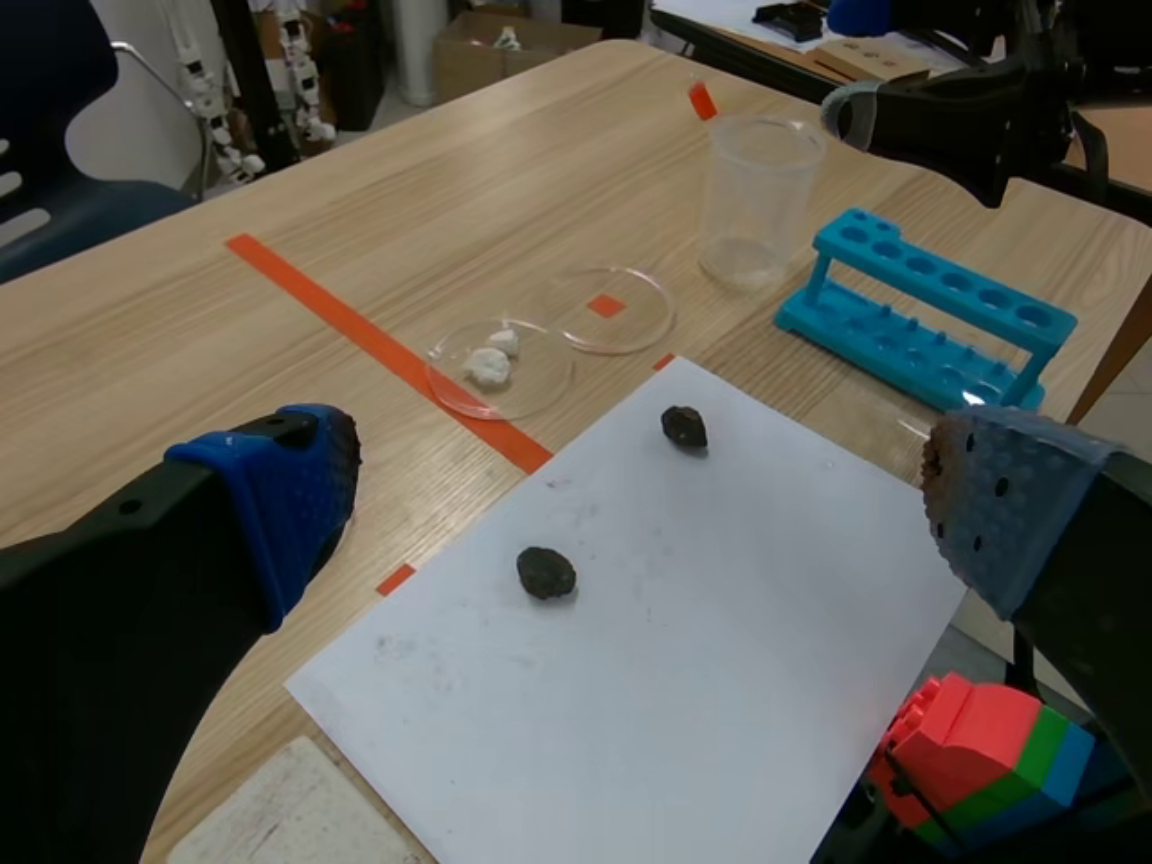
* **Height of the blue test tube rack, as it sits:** 0.077 metres
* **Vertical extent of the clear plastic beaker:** 0.101 metres
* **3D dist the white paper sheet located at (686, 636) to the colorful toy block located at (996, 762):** 0.132 metres
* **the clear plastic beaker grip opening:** 0.065 metres
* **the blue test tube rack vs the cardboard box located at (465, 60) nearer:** the blue test tube rack
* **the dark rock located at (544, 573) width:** 0.027 metres
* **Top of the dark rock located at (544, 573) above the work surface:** 0.016 metres
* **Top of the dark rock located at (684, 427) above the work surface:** 0.019 metres
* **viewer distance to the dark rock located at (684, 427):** 0.400 metres
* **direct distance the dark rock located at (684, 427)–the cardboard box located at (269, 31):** 1.987 metres
